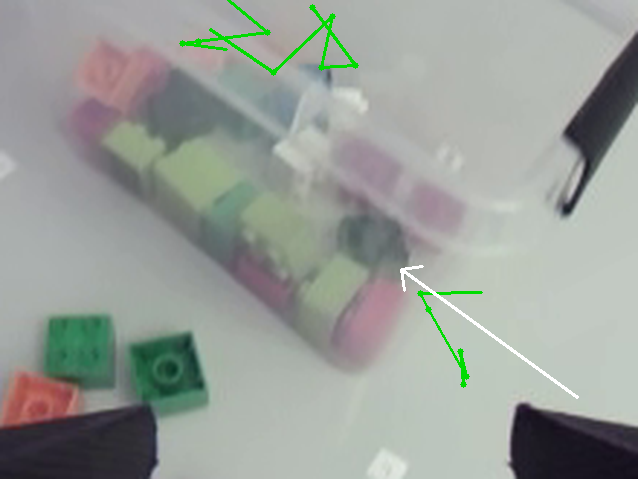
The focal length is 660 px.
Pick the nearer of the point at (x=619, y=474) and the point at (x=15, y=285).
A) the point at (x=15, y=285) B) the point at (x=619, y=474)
B
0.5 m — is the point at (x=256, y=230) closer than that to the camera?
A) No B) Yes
B
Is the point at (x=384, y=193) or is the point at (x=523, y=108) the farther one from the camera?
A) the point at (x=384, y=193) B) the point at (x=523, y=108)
B
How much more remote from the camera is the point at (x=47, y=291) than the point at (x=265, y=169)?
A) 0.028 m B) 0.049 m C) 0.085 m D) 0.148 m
C
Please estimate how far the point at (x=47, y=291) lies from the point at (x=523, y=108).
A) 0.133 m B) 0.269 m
B
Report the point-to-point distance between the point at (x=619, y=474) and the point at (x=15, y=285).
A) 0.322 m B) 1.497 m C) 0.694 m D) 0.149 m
A
